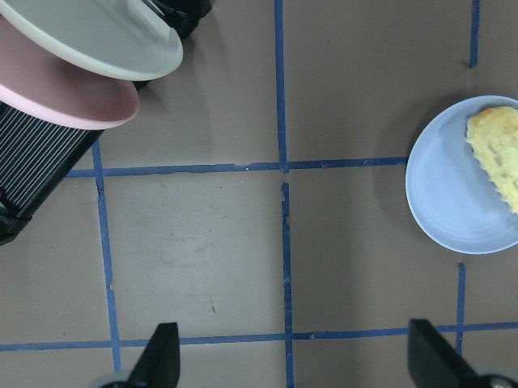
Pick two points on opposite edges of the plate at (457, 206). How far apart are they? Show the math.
True size: about 19.1 cm
Edge pixels: (461, 101), (461, 251)
Size in pixels = 251 - 101 = 150 px
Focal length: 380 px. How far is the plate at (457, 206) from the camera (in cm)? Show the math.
Distance from the camera = focal length * true size / size in pixels = 380 * 19.1 / 150 = 48.4 cm
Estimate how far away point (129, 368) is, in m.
0.530
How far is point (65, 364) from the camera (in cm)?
52.7
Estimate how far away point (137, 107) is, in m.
0.407
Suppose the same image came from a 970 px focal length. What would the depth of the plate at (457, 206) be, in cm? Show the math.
Distance from the camera = focal length * true size / size in pixels = 970 * 19.1 / 150 = 123.5 cm
